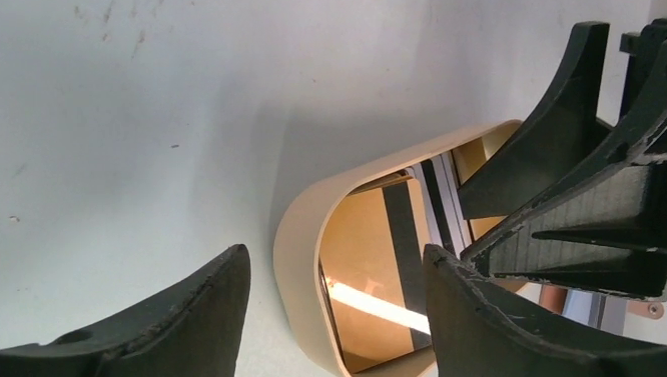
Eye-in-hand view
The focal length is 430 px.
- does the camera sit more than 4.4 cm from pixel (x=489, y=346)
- Yep
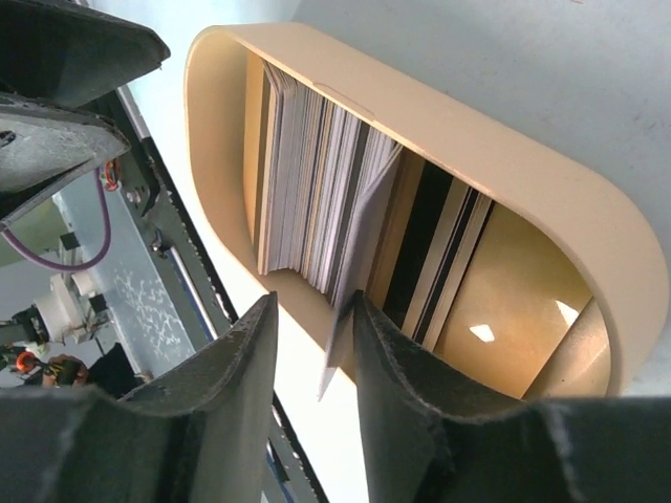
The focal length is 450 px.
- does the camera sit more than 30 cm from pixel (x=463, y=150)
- Nope
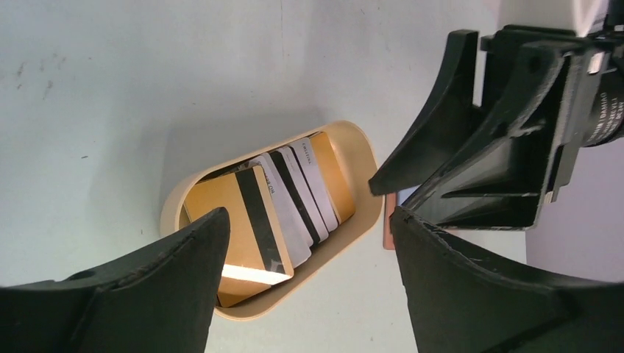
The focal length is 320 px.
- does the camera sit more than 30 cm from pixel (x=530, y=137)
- Nope
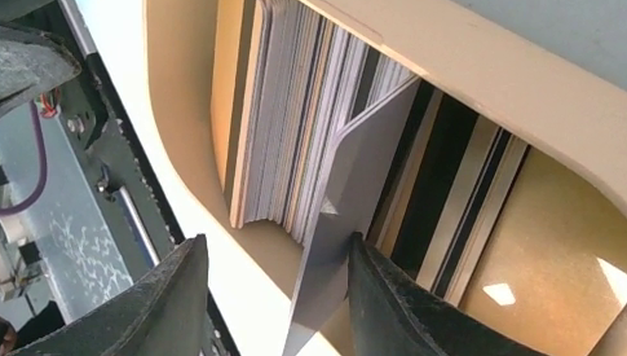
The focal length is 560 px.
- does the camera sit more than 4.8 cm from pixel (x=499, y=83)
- Yep
